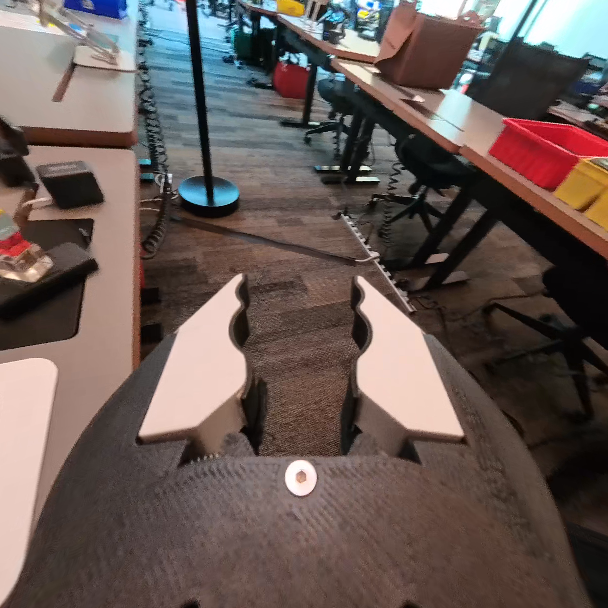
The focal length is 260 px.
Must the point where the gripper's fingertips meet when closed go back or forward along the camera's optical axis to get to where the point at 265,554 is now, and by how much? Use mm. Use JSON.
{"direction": "back", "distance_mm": 111}

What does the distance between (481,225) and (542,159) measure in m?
0.508

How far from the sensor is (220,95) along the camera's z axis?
2967 millimetres

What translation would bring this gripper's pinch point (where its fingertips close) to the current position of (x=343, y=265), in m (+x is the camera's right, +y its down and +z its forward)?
(0.244, -0.225, 1.426)

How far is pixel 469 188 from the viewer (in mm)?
1020

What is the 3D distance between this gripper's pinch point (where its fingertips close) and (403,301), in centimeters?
140.0

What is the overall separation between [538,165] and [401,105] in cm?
67.9

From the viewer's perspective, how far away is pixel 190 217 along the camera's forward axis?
1583mm

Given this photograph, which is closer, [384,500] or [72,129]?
[384,500]

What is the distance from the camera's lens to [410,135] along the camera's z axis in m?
1.201

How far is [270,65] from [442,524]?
539.3cm

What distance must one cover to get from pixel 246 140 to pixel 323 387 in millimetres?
2367

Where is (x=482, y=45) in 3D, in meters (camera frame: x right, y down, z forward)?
(2.869, -4.165, 4.109)

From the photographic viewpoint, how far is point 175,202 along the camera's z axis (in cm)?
163.9

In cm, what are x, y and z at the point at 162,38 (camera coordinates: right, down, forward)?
(-221.3, -414.2, 398.4)

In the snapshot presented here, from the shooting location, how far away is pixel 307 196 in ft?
6.510

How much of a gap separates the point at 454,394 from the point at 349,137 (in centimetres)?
246.2

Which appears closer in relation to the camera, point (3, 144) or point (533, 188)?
point (3, 144)

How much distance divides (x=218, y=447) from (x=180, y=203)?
1884mm

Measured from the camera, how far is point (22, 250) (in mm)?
326

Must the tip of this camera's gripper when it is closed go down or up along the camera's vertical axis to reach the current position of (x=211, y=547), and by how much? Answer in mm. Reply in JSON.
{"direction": "down", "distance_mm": 55}

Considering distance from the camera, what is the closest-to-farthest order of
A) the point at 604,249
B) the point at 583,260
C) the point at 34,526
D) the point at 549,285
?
the point at 34,526, the point at 604,249, the point at 583,260, the point at 549,285

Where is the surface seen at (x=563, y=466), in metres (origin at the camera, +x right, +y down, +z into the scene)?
(1.071, 0.670, 1.051)

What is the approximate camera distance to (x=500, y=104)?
1.497 m

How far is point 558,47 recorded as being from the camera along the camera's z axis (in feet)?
12.622

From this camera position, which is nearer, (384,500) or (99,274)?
(384,500)

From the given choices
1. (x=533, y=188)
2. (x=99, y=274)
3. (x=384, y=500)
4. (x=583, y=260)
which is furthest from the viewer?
(x=533, y=188)
